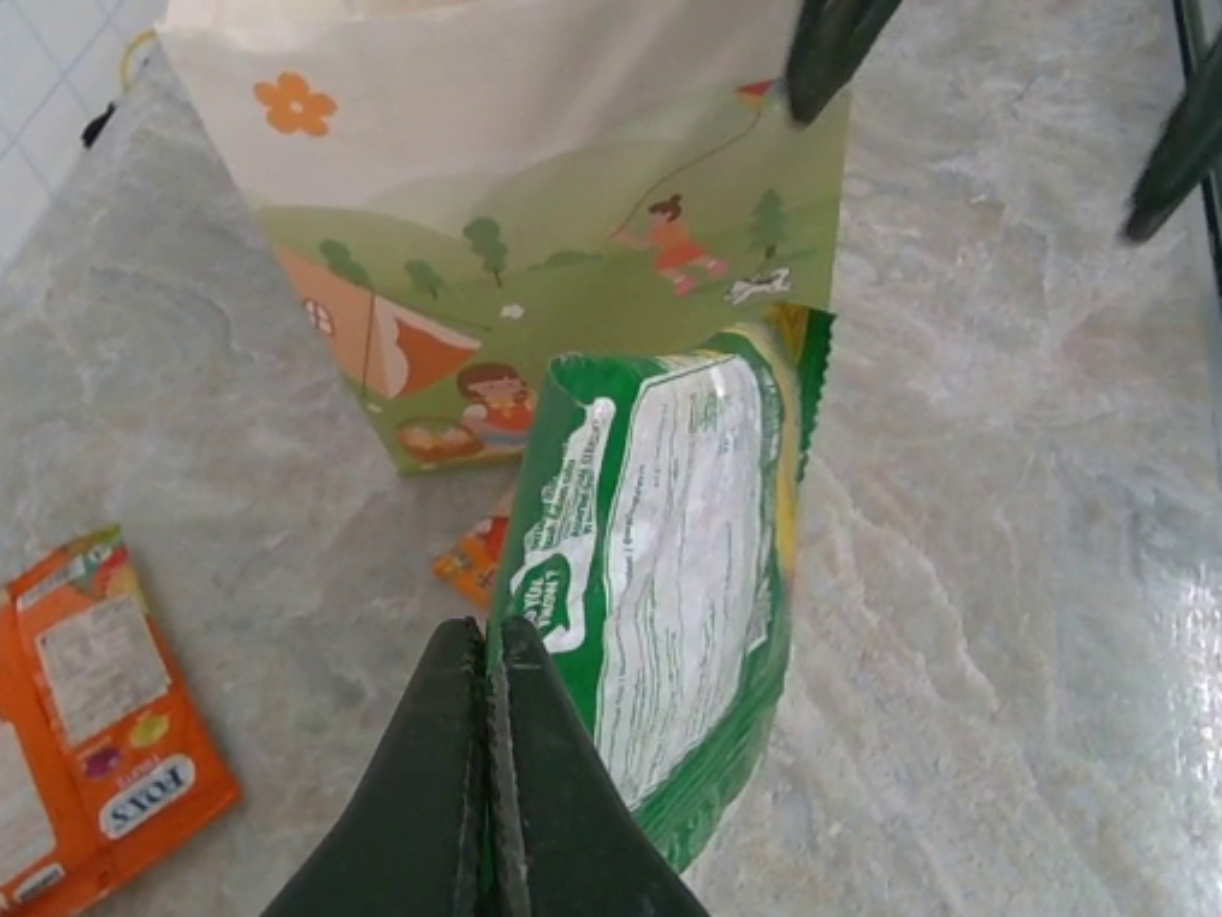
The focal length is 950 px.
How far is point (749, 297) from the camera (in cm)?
35.2
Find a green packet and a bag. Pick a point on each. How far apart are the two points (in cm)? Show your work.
Green packet: pixel (650, 552), depth ~ 12.0 cm
Bag: pixel (532, 184), depth ~ 29.7 cm
Offset in the image plane ~ 7.7 cm
Depth offset = 29.7 - 12.0 = 17.7 cm
Total distance = sqrt(offset in the image plane**2 + depth offset**2) = sqrt(7.7**2 + 17.7**2) = 19.3 cm
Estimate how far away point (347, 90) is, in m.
0.274
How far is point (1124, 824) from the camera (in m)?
0.331
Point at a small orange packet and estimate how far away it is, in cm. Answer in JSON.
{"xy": [68, 764], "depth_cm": 41.8}
